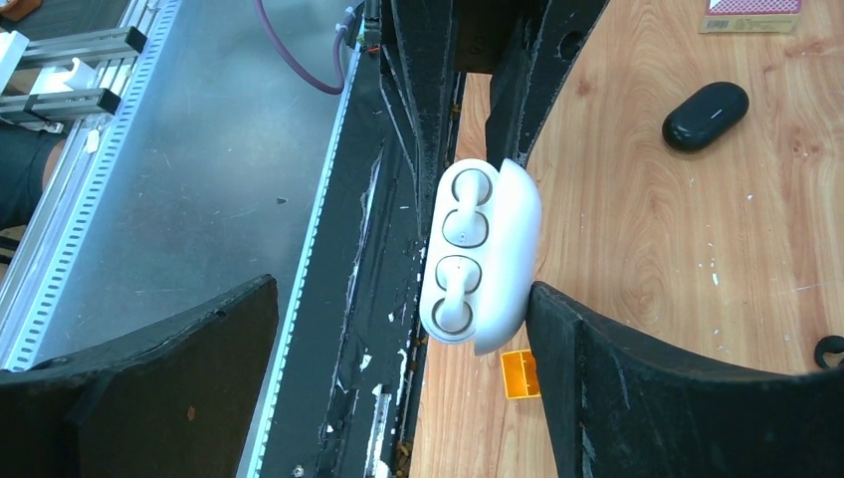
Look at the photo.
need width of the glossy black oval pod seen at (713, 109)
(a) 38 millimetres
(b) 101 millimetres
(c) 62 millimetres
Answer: (a)
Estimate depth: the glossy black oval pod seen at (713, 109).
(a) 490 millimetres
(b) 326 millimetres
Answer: (b)
